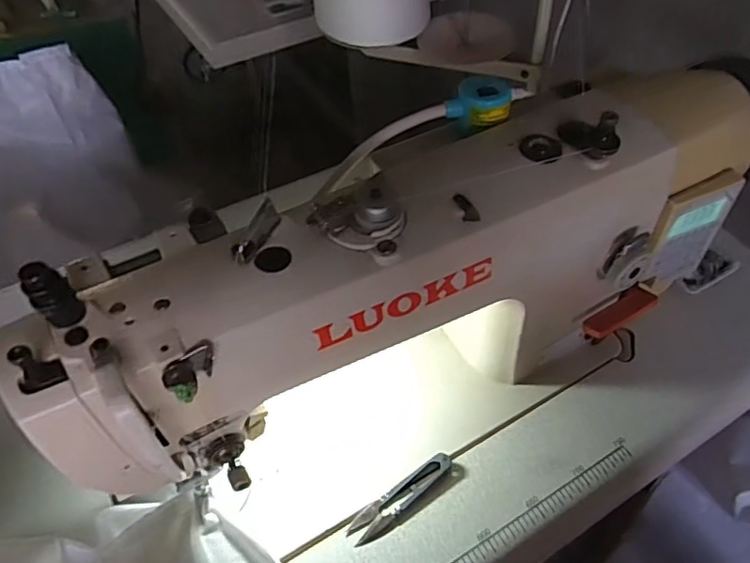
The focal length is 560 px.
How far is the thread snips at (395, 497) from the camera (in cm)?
47.3
